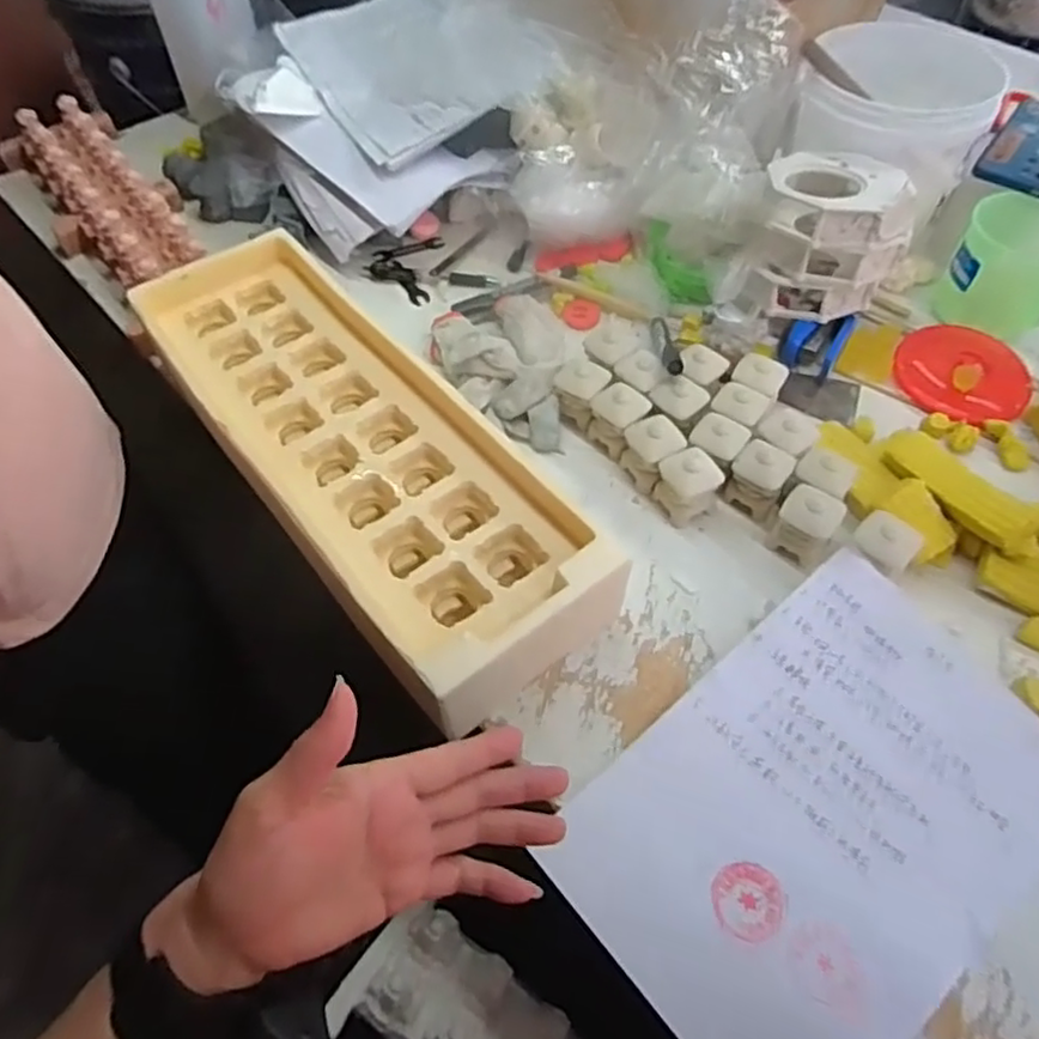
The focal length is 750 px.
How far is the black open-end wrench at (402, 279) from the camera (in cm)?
78.6
